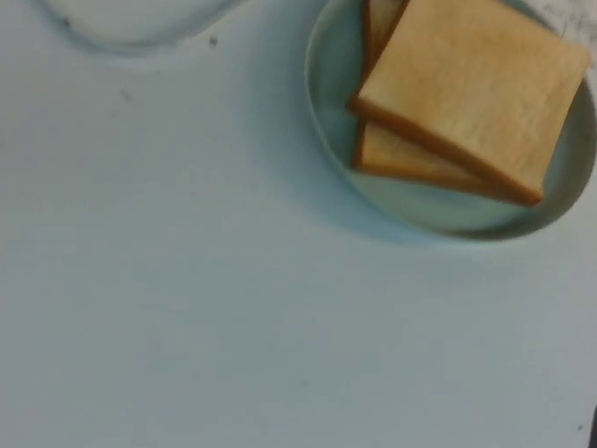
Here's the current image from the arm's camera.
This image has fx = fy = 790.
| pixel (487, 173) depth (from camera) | 0.431 meters. |
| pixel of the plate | (326, 97) |
